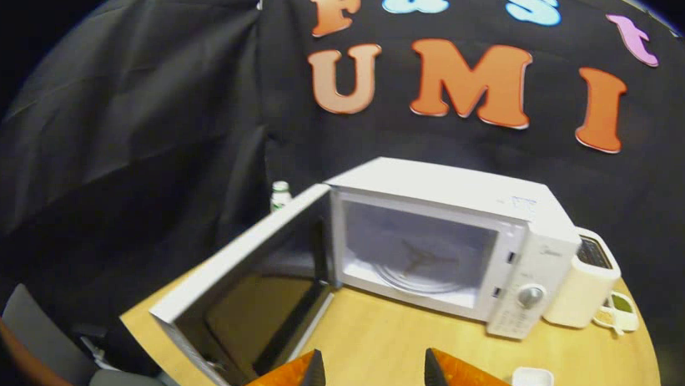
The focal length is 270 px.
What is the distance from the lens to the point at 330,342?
38.5 cm

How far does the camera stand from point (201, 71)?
802 mm

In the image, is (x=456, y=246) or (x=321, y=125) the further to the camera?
(x=321, y=125)

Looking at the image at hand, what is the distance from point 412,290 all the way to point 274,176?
35.80 inches

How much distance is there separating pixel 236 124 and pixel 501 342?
3.724ft

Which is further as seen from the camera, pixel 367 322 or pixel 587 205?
pixel 587 205

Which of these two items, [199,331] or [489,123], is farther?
[489,123]

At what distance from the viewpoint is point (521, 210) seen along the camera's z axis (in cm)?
34.0

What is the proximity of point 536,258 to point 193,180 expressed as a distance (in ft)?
3.41

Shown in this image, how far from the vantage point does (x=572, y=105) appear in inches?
20.32

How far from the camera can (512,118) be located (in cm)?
63.6

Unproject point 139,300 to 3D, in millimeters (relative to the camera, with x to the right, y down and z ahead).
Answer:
(-793, 404, 748)

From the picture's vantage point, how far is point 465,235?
589 millimetres

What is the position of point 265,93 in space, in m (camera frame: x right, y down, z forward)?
(-0.325, -0.488, 1.057)

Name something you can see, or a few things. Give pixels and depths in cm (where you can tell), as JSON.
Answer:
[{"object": "wooden table", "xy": [395, 364], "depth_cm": 33.1}, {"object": "grey chair", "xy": [47, 339]}]

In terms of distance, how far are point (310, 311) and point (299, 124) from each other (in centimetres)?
84.2

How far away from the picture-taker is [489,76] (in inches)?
24.78

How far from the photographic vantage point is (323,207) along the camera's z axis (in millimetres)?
437
